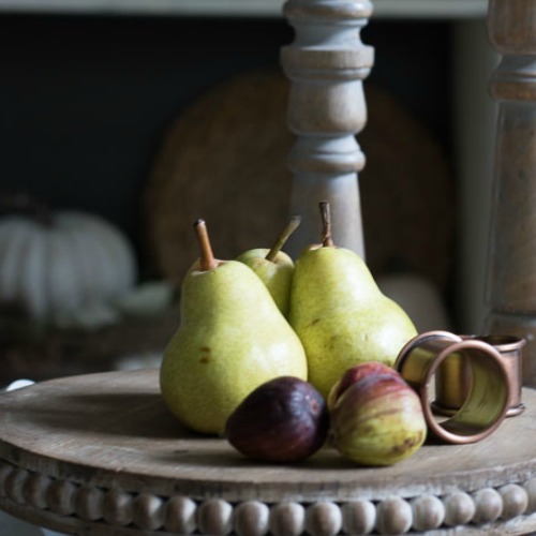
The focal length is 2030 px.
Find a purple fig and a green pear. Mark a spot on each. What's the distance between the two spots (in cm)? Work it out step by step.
Purple fig: pixel (280, 421), depth ≈ 100.8 cm
Green pear: pixel (224, 342), depth ≈ 108.5 cm
Gap in the image plane ≈ 4.7 cm
Depth gap = 108.5 - 100.8 = 7.7 cm
Total distance = sqrt(gap in the image plane^2 + depth gap^2) = sqrt(4.7^2 + 7.7^2) = 9.0 cm
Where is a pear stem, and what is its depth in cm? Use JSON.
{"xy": [205, 247], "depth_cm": 111.6}
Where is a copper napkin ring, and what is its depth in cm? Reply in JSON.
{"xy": [473, 388], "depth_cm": 110.7}
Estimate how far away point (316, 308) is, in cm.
113.4
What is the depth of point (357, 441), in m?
1.00
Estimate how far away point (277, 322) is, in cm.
110.7
